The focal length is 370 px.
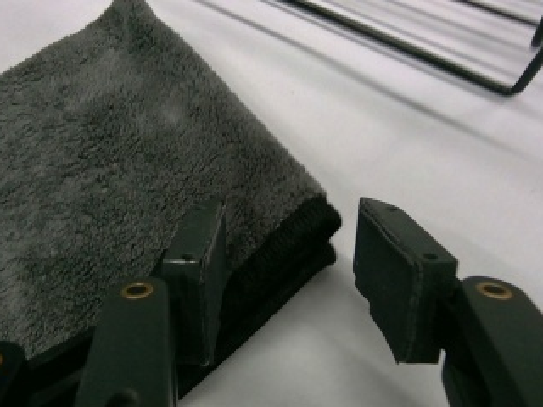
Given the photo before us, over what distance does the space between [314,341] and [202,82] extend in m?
0.11

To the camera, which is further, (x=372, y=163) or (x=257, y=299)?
(x=372, y=163)

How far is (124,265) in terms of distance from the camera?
0.370ft

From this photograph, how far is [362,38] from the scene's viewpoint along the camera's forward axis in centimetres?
18.3

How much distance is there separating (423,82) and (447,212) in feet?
0.22

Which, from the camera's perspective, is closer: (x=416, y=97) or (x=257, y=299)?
(x=257, y=299)

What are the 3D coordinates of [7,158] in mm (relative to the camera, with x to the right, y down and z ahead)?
(-115, -20, 155)

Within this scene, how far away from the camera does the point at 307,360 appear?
0.368 ft

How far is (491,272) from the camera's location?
0.401 ft

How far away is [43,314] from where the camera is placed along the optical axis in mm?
103

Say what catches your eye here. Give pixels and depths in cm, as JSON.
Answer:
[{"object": "cloth", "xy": [70, 170], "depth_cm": 14.5}]

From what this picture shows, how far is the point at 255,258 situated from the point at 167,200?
45 millimetres

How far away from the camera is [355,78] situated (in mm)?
169

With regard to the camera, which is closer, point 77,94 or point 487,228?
point 487,228

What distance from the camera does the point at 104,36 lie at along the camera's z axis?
0.607ft

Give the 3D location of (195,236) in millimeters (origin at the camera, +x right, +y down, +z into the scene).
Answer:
(-17, 7, 80)

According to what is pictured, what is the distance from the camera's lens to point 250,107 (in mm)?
165

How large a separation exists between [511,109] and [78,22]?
226 mm
